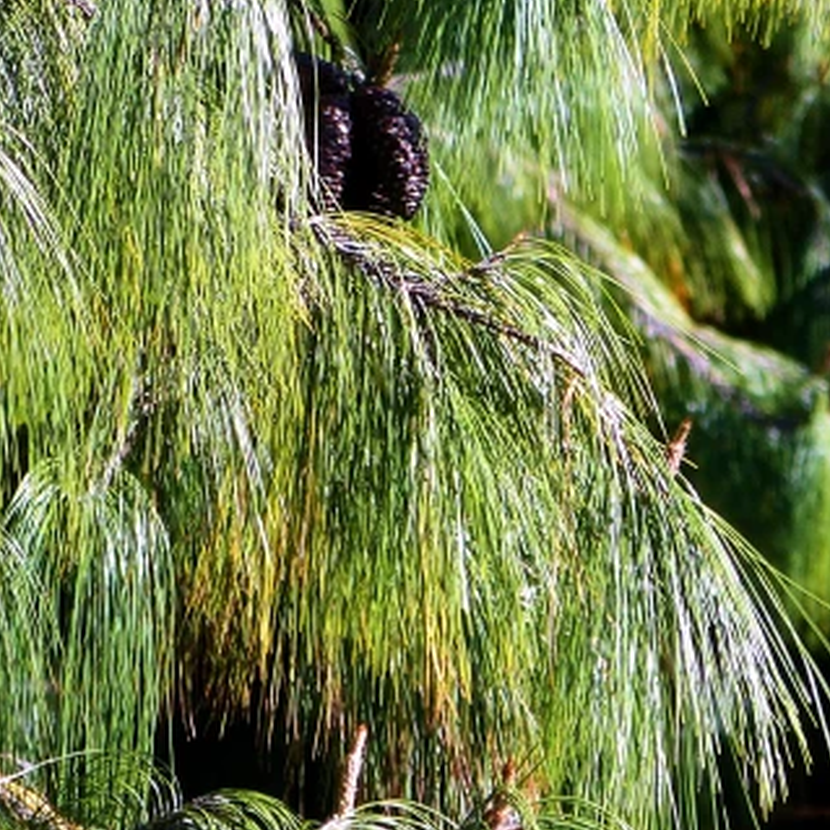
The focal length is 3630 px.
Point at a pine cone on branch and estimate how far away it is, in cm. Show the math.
Location: (326, 123)
Endpoints: (318, 58), (336, 206)
Size in pixels = sqrt((336 - 318)**2 + (206 - 58)**2) = 149 px
Real size ~ 10.1 cm
Depth = focal length * real size / size in pixels = 3630 * 10.1 / 149 = 246.1 cm
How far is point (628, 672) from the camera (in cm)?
235.9
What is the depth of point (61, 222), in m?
2.296
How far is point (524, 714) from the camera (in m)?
2.389
